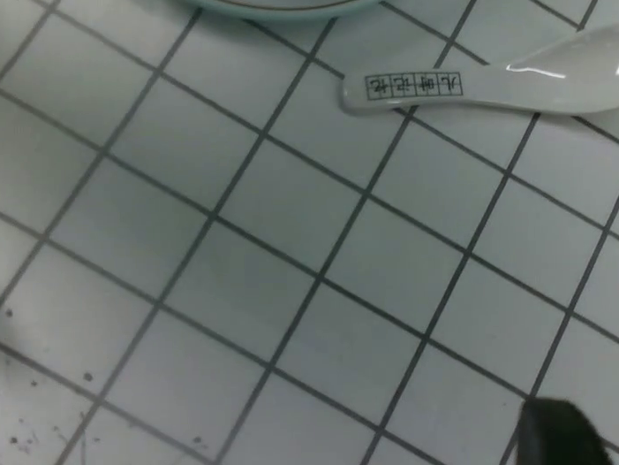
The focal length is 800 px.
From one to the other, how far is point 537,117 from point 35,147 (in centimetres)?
20.6

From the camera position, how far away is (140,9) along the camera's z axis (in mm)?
330

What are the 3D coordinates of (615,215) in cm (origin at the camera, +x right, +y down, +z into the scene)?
(13.1, -0.7, 33.9)

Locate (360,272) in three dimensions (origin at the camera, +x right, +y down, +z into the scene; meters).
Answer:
(0.020, 0.016, 0.316)

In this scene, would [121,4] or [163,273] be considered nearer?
[163,273]

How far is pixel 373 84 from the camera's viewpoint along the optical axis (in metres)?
0.329

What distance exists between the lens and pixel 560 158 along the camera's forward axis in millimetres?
342

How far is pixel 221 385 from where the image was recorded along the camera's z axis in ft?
0.977

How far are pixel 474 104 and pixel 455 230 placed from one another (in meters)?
0.056

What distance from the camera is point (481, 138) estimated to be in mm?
339

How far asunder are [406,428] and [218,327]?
0.081m

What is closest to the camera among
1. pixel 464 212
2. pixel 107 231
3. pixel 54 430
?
pixel 54 430

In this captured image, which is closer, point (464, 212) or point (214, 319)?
point (214, 319)

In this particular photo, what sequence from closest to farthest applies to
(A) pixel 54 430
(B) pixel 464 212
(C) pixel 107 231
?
(A) pixel 54 430, (C) pixel 107 231, (B) pixel 464 212

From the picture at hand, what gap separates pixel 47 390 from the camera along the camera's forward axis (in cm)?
28.9

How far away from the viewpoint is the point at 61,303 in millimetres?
297

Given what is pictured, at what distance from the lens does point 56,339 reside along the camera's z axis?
0.294 m

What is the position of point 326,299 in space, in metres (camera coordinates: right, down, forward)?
(0.007, 0.026, 0.312)

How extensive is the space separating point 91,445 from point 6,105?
13.2cm

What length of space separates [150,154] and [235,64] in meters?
0.051

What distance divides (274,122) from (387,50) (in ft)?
0.197

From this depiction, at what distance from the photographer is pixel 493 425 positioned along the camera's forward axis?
0.309 meters
